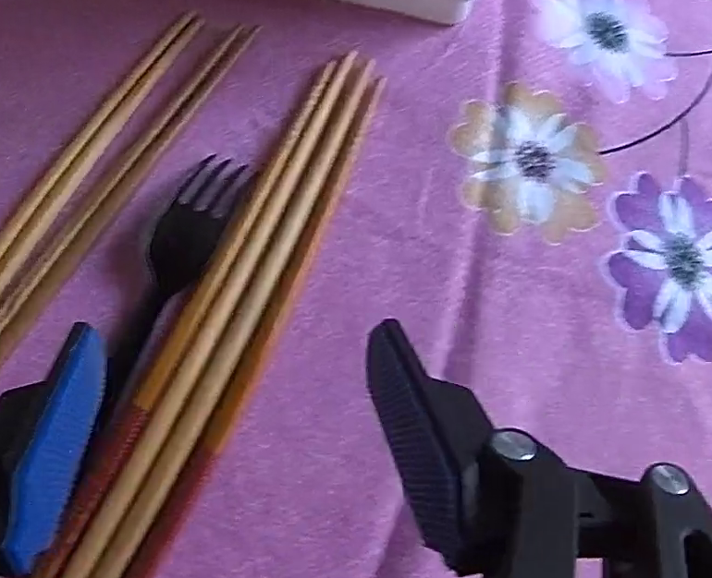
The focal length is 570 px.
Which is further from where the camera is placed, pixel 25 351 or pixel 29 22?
pixel 29 22

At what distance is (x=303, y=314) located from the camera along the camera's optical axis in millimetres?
190

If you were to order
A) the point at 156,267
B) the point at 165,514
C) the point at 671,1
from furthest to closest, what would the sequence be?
the point at 671,1 > the point at 156,267 > the point at 165,514

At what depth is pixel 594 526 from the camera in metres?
0.08

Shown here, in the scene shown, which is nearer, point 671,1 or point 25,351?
point 25,351

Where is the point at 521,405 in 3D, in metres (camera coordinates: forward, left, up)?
(0.183, -0.056, -0.040)

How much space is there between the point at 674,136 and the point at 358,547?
201mm

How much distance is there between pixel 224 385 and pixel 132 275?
0.171 feet

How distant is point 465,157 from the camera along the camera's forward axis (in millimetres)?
206

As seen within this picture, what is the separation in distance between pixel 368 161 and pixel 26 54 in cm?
16.8

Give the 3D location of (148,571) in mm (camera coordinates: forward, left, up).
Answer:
(161, 61, -95)

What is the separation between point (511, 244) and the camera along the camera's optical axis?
19.8 cm

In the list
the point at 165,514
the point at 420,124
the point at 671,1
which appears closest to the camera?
the point at 165,514

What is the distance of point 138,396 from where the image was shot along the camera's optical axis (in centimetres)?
17.4

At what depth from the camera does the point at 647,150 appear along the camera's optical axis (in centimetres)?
21.0

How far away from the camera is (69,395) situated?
91mm

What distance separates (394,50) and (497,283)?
0.339 ft

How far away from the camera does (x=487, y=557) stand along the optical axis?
0.07 metres

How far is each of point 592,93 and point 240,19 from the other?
155 mm

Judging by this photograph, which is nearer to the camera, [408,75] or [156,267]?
[156,267]

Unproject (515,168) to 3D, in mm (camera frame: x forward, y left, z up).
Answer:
(206, -61, 43)

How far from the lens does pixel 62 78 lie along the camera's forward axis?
0.697 feet

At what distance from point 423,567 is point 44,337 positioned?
6.02 inches
